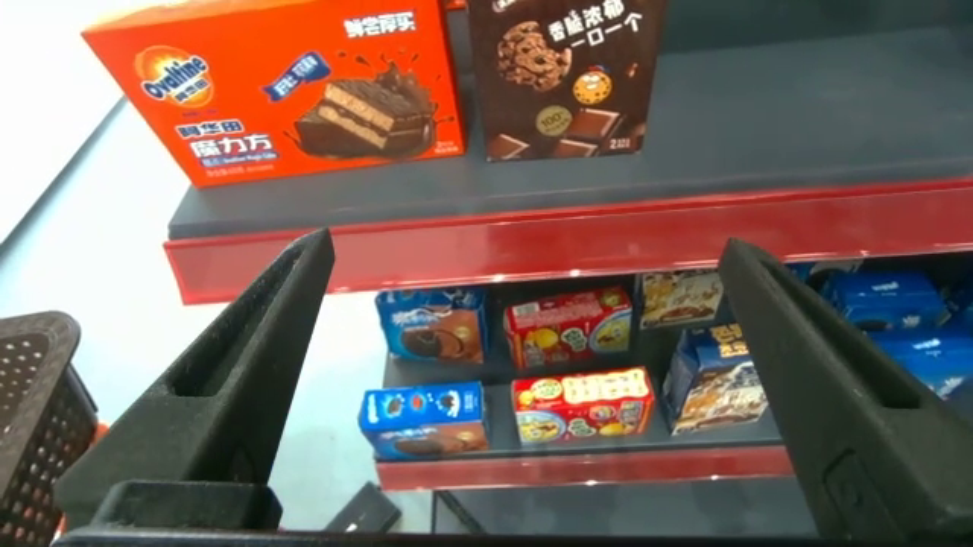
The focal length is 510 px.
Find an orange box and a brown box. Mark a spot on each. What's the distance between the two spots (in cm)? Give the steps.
Orange box: at (282, 88), depth ≈ 25.9 cm
Brown box: at (566, 52), depth ≈ 23.2 cm
Offset in the image plane ≈ 14.2 cm
Depth offset = 25.9 - 23.2 = 2.7 cm
Distance = √(offset in the image plane² + depth offset²) = √(14.2² + 2.7²) = 14.5 cm
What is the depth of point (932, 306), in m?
0.507
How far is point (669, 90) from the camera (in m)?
0.308
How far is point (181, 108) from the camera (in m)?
0.265
